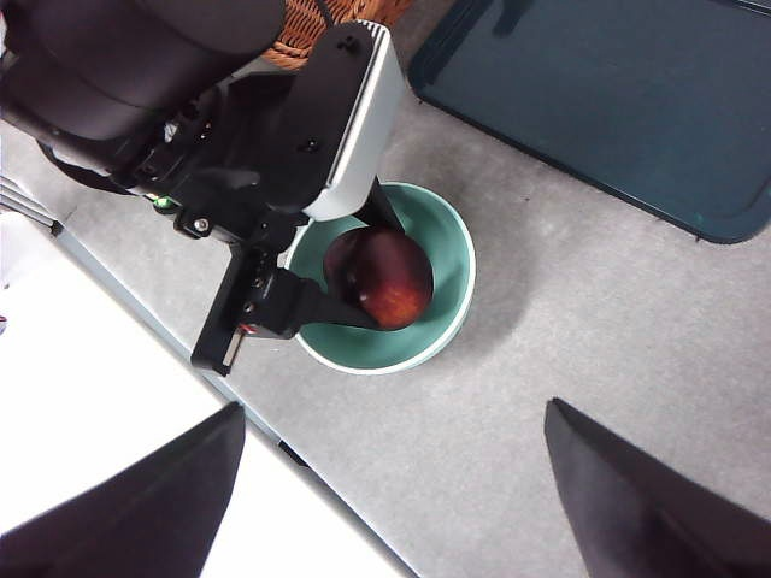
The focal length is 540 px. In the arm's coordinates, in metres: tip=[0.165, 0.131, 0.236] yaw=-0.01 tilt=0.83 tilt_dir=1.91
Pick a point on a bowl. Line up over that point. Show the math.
Bowl: pixel (455, 307)
Going straight down, the gripper lands at: (521, 477)
Gap right in the picture ≈ -0.027 m
Gap up in the picture ≈ 0.093 m
Picture right, in the arm's axes = (cos(yaw), sin(yaw)) = (cos(-0.01), sin(-0.01)) = (1.000, -0.010)
Picture up, in the arm's axes = (-sin(yaw), cos(yaw)) = (0.010, 1.000)
Move = gap right × picture right + gap up × picture up = -0.027 × (1.000, -0.010) + 0.093 × (0.010, 1.000) = (-0.026, 0.093) m
Target = tip + move = (0.165, 0.131) + (-0.026, 0.093) = (0.139, 0.224) m
Length of the move = √((-0.026)² + 0.093²) = 0.097 m
Already lined up (within 0.02 m)? 0.097 ≥ 0.02, so no
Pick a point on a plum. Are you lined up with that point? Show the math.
Plum: pixel (383, 275)
Going straight down, the gripper lands at: (521, 477)
Gap right in the picture ≈ -0.053 m
Gap up in the picture ≈ 0.094 m
Picture right, in the arm's axes = (cos(yaw), sin(yaw)) = (cos(-0.01), sin(-0.01)) = (1.000, -0.010)
Picture up, in the arm's axes = (-sin(yaw), cos(yaw)) = (0.010, 1.000)
Move = gap right × picture right + gap up × picture up = -0.053 × (1.000, -0.010) + 0.094 × (0.010, 1.000) = (-0.052, 0.095) m
Target = tip + move = (0.165, 0.131) + (-0.052, 0.095) = (0.113, 0.226) m
Length of the move = √((-0.052)² + 0.095²) = 0.108 m
Lined up (within 0.02 m)? 0.108 ≥ 0.02, so no
